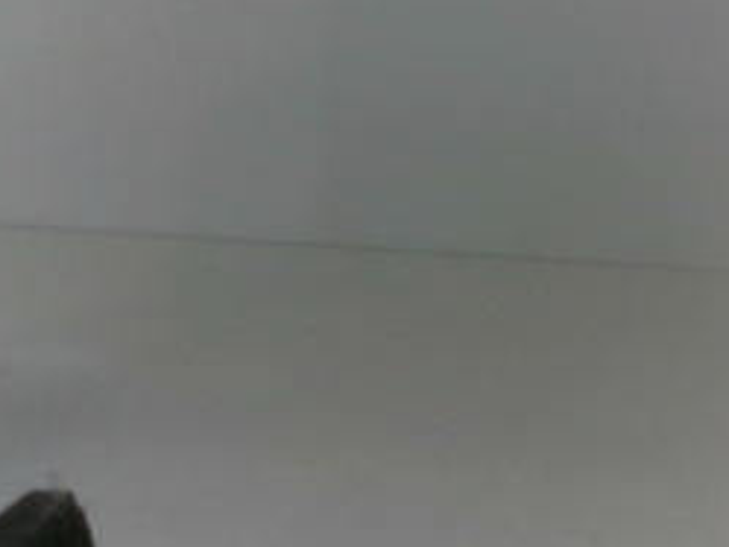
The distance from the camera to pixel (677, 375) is 56 centimetres.
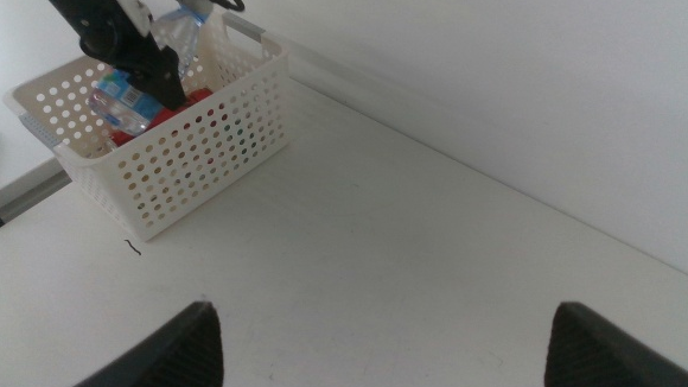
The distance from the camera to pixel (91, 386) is 8 centimetres.
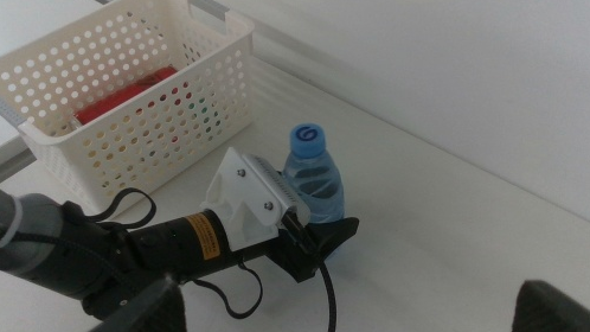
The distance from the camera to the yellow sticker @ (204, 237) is 45 centimetres.
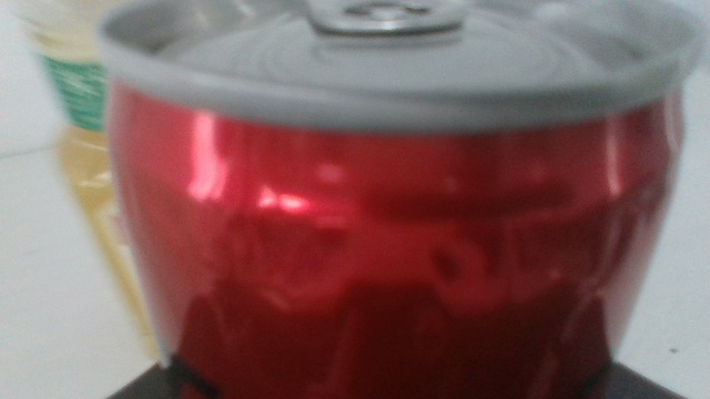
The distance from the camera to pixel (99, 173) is 20 centimetres.
